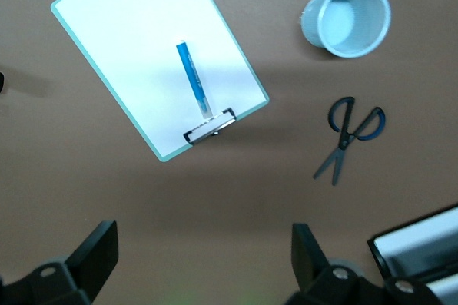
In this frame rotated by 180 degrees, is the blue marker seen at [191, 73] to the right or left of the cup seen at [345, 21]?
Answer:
right
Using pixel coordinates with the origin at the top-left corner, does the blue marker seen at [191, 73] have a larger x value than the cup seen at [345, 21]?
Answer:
no
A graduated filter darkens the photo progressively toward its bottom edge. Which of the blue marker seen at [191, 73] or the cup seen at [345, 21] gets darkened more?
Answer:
the blue marker
